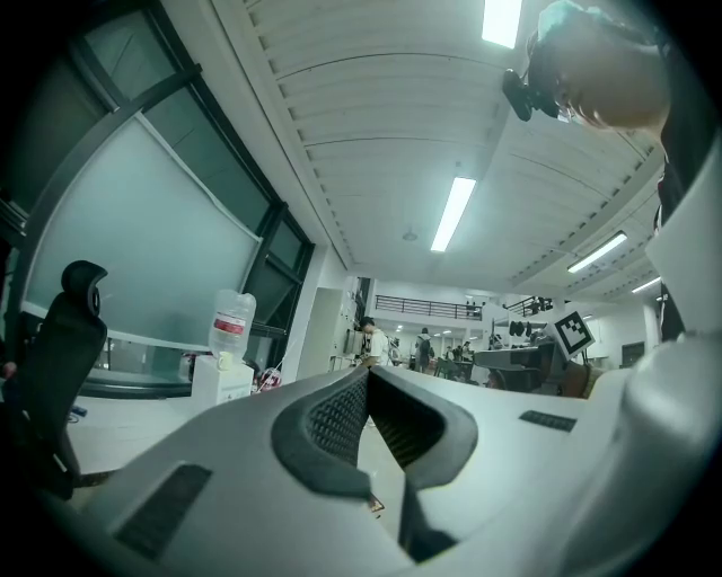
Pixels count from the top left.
The camera's distance to the surface at (x=493, y=338) comes out to 2.93 m.
The camera's distance to the surface at (x=282, y=269) comes out to 2.04 m.
The camera's distance to the surface at (x=266, y=204) comes out to 1.80 m.
The camera's distance to the surface at (x=393, y=257) comes out to 3.33 m.
The camera's distance to the surface at (x=428, y=292) comes out to 5.21 m.
The camera's distance to the surface at (x=232, y=250) comes out to 1.38 m.
